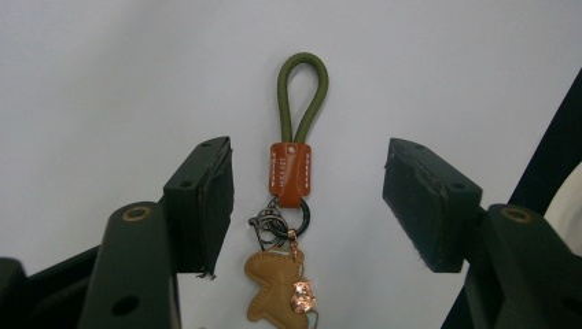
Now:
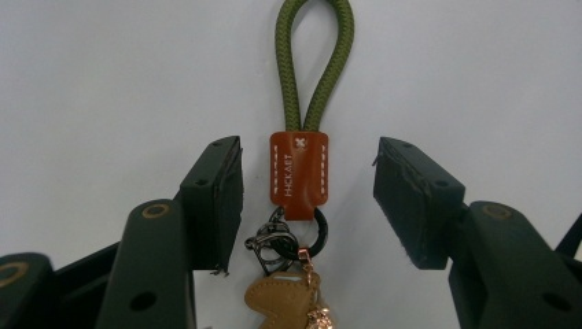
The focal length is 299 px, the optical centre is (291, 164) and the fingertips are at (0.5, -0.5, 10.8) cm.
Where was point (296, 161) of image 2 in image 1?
[289, 163]
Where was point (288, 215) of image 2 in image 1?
[281, 203]
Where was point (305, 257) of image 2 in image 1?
[293, 236]
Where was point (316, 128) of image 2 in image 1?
[303, 141]
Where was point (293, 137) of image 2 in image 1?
[286, 146]
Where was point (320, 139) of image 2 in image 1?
[305, 149]
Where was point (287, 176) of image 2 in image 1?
[281, 172]
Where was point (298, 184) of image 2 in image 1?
[289, 179]
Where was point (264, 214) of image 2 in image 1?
[263, 200]
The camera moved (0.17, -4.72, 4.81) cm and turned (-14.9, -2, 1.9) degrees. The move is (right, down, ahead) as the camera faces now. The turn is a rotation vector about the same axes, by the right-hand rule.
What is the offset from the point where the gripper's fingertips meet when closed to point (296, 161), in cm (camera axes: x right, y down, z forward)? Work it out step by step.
Same point in image 1: (289, 163)
Lens distortion: small
Without the rotation = (289, 163) rotated by (14.9, 2, -1.9) degrees = (298, 83)
Parallax in y = 83 - 161 = -78 px
Pixels from centre = 83 - 164 = -81 px
Depth = (focal length × move down - pixels from centre × move ahead) / parallax = (299 × (-4.72) - (-81) × 4.81) / (-78) = (-1411.28 - (-389.61)) / (-78) = -1021.67 / (-78) = 13.1 cm
Right of the camera = (x - centre x) × depth / focal length = (296 - 291) × 13.1 / 299 = 0.2 cm
Down from the camera = (y - centre y) × depth / focal length = (161 - 164) × 13.1 / 299 = -0.1 cm
From the fingertips = (right, down, depth) - fingertips = (0.2, -0.1, 13.1) - (0.5, -0.5, 10.8) = (-0.3, 0.4, 2.3) cm
Would the fingertips close on that exact spot? no
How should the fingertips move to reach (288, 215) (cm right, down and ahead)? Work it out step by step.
Same point in image 1: (281, 203)
Lens distortion: small
Without the rotation = (281, 203) rotated by (14.9, 2, -1.9) degrees = (291, 125)
Parallax in y = 125 - 215 = -90 px
Pixels from centre = 125 - 164 = -39 px
Depth = (focal length × move down - pixels from centre × move ahead) / parallax = (299 × (-4.72) - (-39) × 4.81) / (-90) = (-1411.28 - (-187.59)) / (-90) = -1223.69 / (-90) = 13.6 cm
Right of the camera = (x - centre x) × depth / focal length = (288 - 291) × 13.6 / 299 = -0.1 cm
Down from the camera = (y - centre y) × depth / focal length = (215 - 164) × 13.6 / 299 = 2.3 cm
From the fingertips = (right, down, depth) - fingertips = (-0.1, 2.3, 13.6) - (0.5, -0.5, 10.8) = (-0.6, 2.8, 2.8) cm
Would the fingertips close on that exact spot? no
